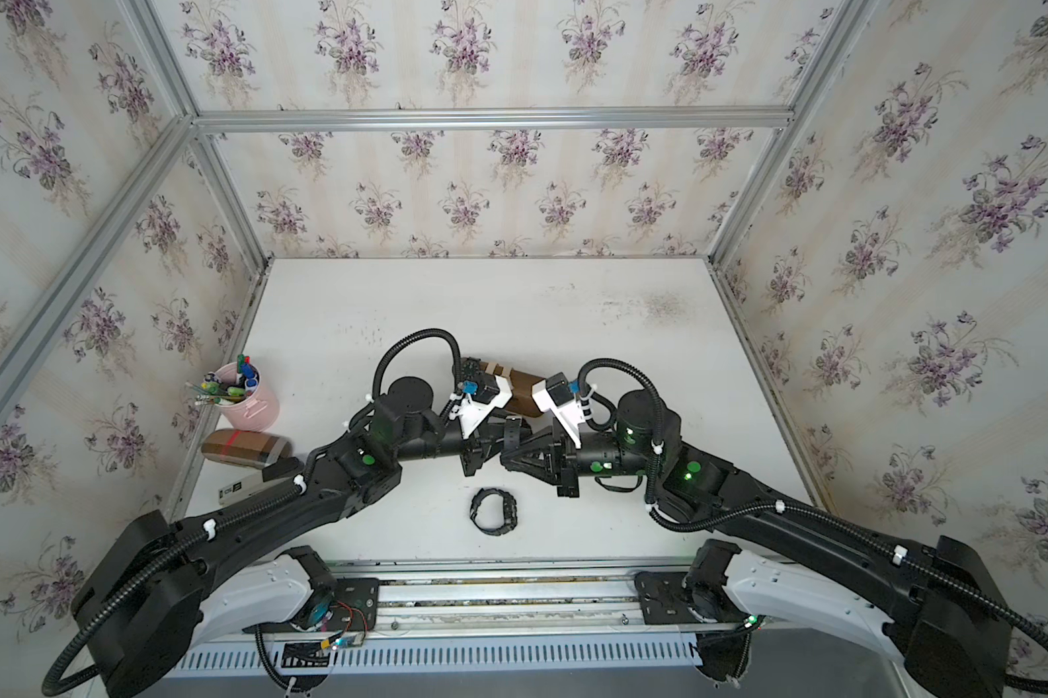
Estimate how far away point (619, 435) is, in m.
0.589
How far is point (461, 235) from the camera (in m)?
1.204
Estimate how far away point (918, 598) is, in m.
0.416
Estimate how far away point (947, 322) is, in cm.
69.5
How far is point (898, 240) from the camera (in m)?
0.773
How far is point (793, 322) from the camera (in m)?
1.010
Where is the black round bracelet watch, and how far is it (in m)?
(510, 520), 0.783 m
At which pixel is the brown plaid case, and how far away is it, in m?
(242, 447), 0.866 m
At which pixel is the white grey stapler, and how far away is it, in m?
(235, 482), 0.842 m
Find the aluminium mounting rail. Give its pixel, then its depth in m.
(576, 597), 0.754 m
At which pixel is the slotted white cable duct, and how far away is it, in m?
(186, 654), 0.443 m
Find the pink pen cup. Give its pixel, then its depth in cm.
(237, 388), 83.9 cm
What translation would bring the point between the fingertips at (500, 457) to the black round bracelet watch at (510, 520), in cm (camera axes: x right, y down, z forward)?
2.1, 14.2, 12.6
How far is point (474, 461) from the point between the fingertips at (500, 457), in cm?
4.8
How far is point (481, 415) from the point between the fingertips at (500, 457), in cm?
7.6
